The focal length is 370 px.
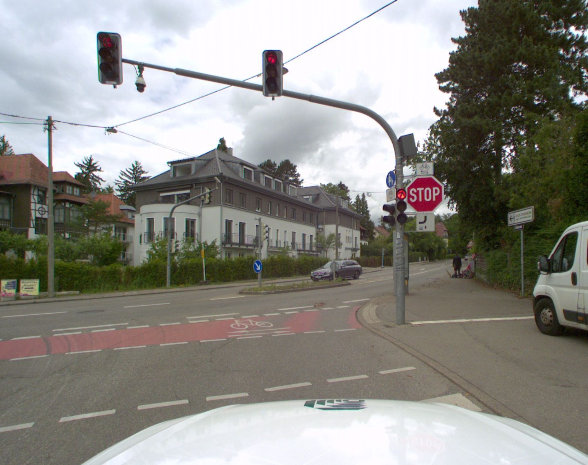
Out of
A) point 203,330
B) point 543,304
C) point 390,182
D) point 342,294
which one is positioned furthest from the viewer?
point 342,294

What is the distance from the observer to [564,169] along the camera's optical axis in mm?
10469

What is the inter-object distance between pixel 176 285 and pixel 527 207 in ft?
73.7

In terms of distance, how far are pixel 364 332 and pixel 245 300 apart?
7472 mm

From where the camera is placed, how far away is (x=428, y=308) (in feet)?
35.4

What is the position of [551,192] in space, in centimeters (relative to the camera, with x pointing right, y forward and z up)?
(889, 1203, 135)

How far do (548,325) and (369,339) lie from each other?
3577 millimetres

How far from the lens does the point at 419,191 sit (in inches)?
346

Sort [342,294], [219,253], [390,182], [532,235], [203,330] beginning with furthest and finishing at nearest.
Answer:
1. [219,253]
2. [342,294]
3. [532,235]
4. [390,182]
5. [203,330]

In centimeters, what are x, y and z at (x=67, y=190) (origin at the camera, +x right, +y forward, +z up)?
(-2748, 4903, 495)

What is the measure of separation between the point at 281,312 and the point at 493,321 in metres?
5.79

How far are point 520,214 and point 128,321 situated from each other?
43.1 ft

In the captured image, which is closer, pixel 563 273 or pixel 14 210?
pixel 563 273

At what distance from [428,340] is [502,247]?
12.0m

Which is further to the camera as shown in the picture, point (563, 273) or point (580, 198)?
point (580, 198)

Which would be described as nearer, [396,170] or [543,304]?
[543,304]

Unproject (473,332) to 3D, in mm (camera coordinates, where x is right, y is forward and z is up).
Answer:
(3717, 7186, -2023)

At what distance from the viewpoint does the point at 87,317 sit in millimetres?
11284

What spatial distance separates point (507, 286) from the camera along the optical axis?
14.9m

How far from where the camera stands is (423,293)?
14.7 meters

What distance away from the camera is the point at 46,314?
12.7 metres

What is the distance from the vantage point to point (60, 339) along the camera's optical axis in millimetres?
7873

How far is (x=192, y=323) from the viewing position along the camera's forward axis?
369 inches
